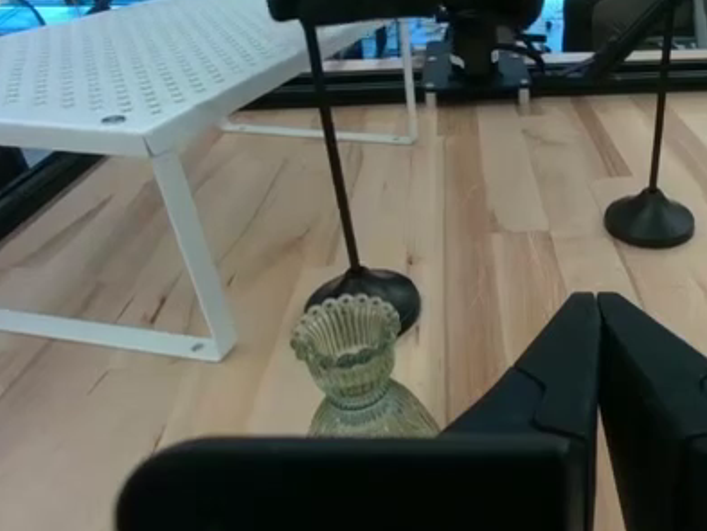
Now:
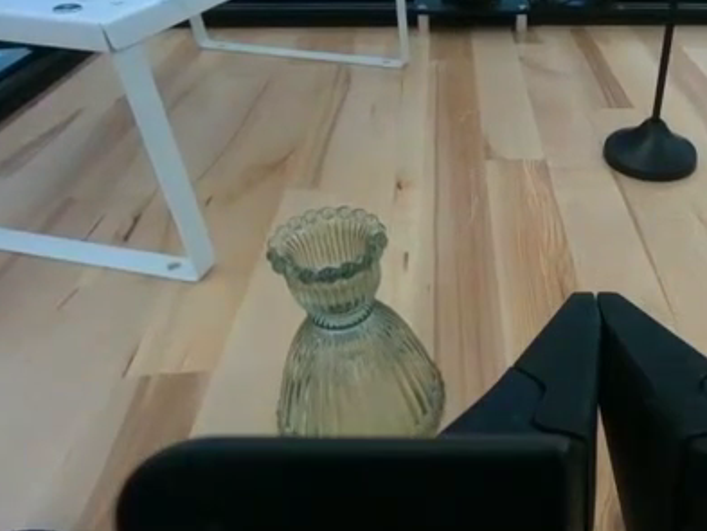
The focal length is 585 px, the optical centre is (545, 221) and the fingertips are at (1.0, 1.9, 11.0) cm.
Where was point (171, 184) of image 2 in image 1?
[199, 271]
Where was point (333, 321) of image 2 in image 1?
[351, 402]
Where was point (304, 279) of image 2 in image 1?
[325, 366]
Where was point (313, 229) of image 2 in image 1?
[333, 318]
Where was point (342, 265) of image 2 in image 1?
[359, 351]
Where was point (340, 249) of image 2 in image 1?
[357, 336]
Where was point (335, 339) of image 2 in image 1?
[352, 418]
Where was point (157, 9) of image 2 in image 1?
[191, 116]
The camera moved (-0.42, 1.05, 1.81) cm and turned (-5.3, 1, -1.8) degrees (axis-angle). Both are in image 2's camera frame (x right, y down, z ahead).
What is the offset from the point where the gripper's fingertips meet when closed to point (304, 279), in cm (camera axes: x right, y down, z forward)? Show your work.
In image 1: (325, 366)
Lens distortion: small
Without the rotation = (325, 366) rotated by (5.3, -1, 1.8) degrees = (314, 303)
Disparity in y = 303 − 279 = 24 px
Pixels from centre = 303 − 221 = 82 px
Depth = (focal length × move down − pixels from centre × move ahead) ÷ disparity = (585 × 1.05 − 82 × 1.81) ÷ 24 = (614.25 − 148.42) ÷ 24 = 465.83 ÷ 24 = 19.4 cm
Right of the camera = (x − centre x) × depth ÷ focal length = (304 − 545) × 19.4 ÷ 585 = -8.0 cm
Down from the camera = (y − centre y) × depth ÷ focal length = (279 − 221) × 19.4 ÷ 585 = 1.9 cm
Offset = (right, down, depth) − fingertips = (-8.0, 1.9, 19.4) − (1.0, 1.9, 11.0) = (-9.0, 0.0, 8.4) cm
Would the fingertips close on that exact spot? no
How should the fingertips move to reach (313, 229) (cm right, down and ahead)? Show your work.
In image 1: (333, 318)
Lens distortion: small
Without the rotation = (333, 318) rotated by (5.3, -1, 1.8) degrees = (322, 257)
Disparity in y = 257 − 229 = 28 px
Pixels from centre = 257 − 221 = 36 px
Depth = (focal length × move down − pixels from centre × move ahead) ÷ disparity = (585 × 1.05 − 36 × 1.81) ÷ 28 = (614.25 − 65.16) ÷ 28 = 549.09 ÷ 28 = 19.6 cm
Right of the camera = (x − centre x) × depth ÷ focal length = (313 − 545) × 19.6 ÷ 585 = -7.8 cm
Down from the camera = (y − centre y) × depth ÷ focal length = (229 − 221) × 19.6 ÷ 585 = 0.3 cm
Offset = (right, down, depth) − fingertips = (-7.8, 0.3, 19.6) − (1.0, 1.9, 11.0) = (-8.8, -1.6, 8.6) cm
Would the fingertips close on that exact spot? no
